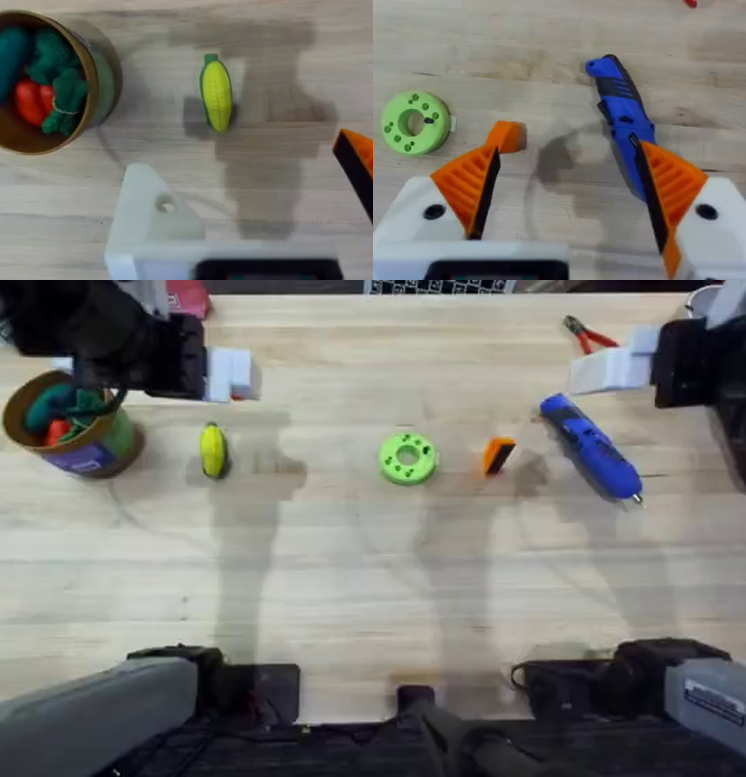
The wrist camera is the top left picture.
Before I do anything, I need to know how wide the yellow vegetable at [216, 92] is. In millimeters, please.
37 millimeters
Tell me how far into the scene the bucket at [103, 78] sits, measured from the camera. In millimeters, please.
316 millimeters
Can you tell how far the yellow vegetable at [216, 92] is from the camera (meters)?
0.329 meters
